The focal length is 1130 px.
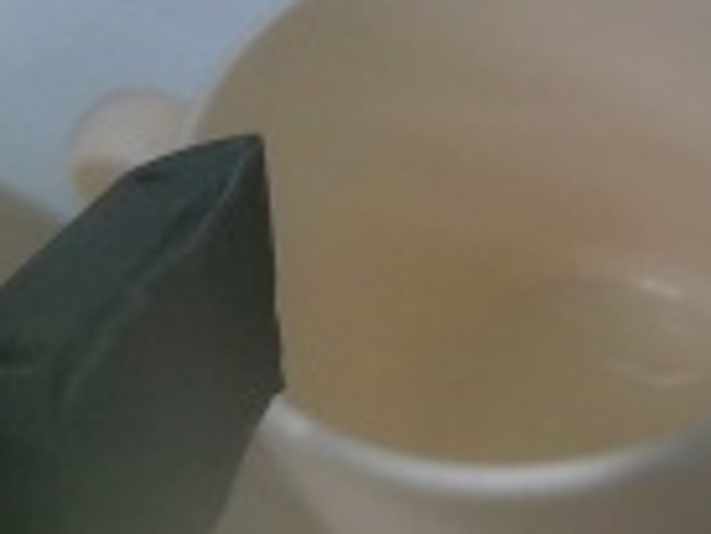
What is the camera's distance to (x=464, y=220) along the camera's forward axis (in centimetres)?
20.5

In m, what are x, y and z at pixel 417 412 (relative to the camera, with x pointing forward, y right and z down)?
(0.210, 0.012, 0.026)

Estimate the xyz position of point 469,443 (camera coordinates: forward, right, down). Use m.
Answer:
(0.206, 0.021, 0.031)

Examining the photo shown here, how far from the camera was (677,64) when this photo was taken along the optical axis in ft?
0.571

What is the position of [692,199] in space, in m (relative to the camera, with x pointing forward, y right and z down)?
(0.192, 0.059, -0.011)

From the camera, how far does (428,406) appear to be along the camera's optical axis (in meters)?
0.210

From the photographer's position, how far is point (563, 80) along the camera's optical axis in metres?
0.186

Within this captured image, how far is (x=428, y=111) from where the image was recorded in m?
0.189

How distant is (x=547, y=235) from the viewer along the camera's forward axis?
210 mm

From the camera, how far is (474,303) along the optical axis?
0.214 meters

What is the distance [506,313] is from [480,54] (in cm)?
5.5

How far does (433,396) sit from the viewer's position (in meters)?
0.211

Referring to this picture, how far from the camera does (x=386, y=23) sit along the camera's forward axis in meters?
0.176

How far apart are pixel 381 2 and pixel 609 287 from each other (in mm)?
74
